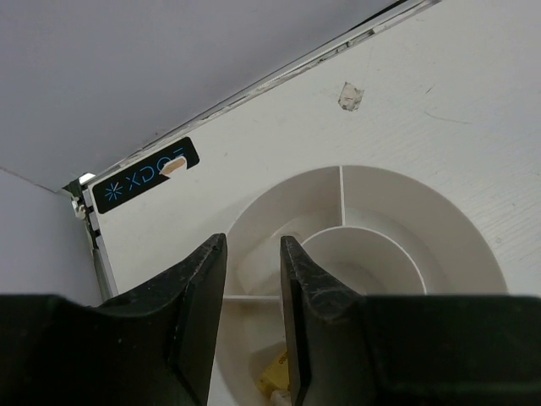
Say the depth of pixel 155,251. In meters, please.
I'd estimate 0.295m.
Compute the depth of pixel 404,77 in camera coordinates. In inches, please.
Approximately 12.1in.
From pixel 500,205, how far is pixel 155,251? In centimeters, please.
approx 28.5cm
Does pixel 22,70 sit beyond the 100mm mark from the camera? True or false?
True.
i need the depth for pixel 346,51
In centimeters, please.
That's 33.0cm.
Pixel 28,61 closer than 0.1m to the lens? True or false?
False.
